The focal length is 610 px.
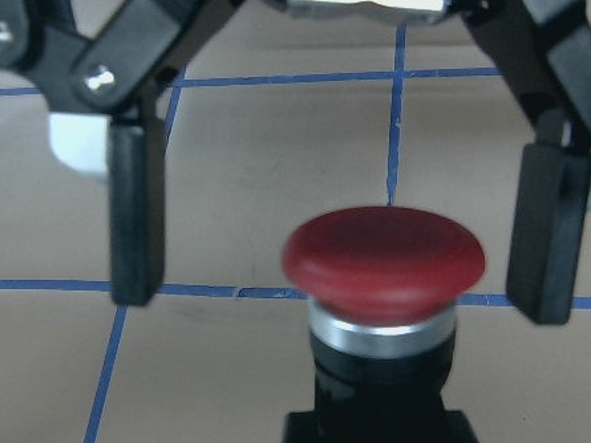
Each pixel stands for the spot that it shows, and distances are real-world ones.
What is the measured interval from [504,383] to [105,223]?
1.302 feet

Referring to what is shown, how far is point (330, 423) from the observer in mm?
130

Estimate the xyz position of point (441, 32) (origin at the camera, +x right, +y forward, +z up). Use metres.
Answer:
(0.151, 0.630, 0.196)

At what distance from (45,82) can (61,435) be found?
479 mm

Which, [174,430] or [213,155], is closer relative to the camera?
[174,430]

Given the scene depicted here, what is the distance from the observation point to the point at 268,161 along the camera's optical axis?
603mm

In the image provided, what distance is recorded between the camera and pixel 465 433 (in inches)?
5.58

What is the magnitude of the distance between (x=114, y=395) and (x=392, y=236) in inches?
18.15

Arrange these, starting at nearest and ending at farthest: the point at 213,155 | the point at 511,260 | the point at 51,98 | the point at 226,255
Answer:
the point at 51,98 < the point at 511,260 < the point at 226,255 < the point at 213,155

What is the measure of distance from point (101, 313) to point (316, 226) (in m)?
0.477

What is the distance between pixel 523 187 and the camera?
0.139 metres

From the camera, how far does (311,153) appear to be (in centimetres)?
59.8

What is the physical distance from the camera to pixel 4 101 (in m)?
0.719

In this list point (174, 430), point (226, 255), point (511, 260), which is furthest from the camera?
point (226, 255)

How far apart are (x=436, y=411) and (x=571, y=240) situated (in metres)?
0.046

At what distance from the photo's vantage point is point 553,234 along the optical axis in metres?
0.127

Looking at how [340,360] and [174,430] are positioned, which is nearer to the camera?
[340,360]

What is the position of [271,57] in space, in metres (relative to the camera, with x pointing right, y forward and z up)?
(-0.025, 0.664, 0.176)

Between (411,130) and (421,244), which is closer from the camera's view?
(421,244)

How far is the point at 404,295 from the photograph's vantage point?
4.49 inches

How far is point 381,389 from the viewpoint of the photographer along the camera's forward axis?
12.3cm

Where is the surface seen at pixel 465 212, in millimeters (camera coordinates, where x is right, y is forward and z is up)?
(150, 535, 8)

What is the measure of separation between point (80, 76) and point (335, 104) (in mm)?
515
